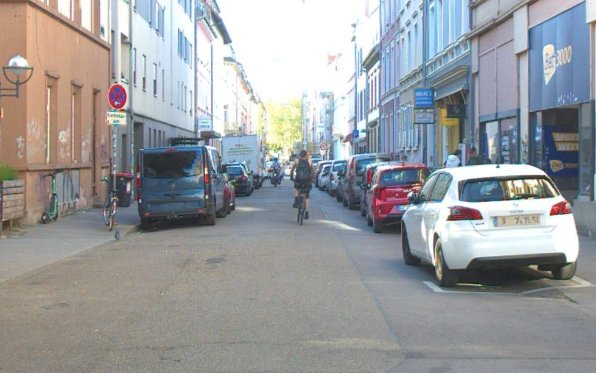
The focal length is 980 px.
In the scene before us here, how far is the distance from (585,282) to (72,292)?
6.25 meters

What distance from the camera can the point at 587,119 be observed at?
19245 mm

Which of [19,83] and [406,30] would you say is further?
[406,30]

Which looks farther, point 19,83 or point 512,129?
point 512,129

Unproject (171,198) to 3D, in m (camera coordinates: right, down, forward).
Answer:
(-3.07, 0.27, 24.06)

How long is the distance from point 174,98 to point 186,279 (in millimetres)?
40590

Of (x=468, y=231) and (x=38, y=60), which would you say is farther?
(x=38, y=60)

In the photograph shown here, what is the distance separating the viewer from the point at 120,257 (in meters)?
15.6

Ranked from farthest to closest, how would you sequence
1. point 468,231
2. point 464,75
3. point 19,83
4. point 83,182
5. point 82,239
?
point 464,75
point 83,182
point 19,83
point 82,239
point 468,231

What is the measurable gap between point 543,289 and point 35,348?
21.1 feet

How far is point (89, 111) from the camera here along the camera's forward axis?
29.9 metres

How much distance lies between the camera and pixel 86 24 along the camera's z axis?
96.5 feet

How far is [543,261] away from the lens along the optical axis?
12423mm

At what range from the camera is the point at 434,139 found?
39.8m

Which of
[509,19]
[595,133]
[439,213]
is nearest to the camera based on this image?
[439,213]

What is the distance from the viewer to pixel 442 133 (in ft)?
121

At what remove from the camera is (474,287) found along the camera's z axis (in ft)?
40.8

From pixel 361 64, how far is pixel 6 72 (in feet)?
185

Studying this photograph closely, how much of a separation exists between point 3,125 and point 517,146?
12.5 metres

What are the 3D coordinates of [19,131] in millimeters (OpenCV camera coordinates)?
(-6471, -1215, 22951)

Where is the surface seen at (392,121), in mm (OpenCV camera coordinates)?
(5270, -3457, 54905)

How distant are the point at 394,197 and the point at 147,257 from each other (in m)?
8.22

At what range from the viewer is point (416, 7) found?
43.9 m
